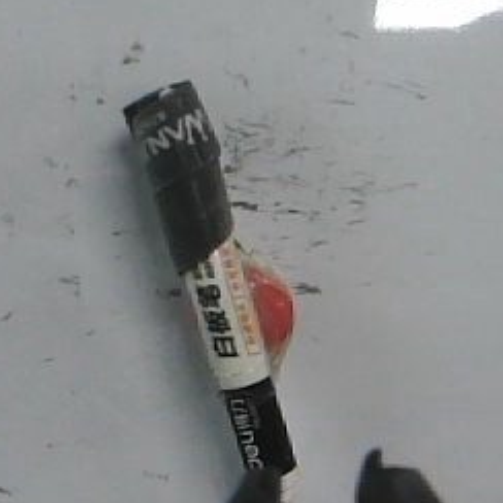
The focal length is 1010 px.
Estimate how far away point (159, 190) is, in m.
0.261
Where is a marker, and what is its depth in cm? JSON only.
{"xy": [170, 126], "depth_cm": 25.5}
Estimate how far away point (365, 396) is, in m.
0.307
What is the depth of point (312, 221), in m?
0.292
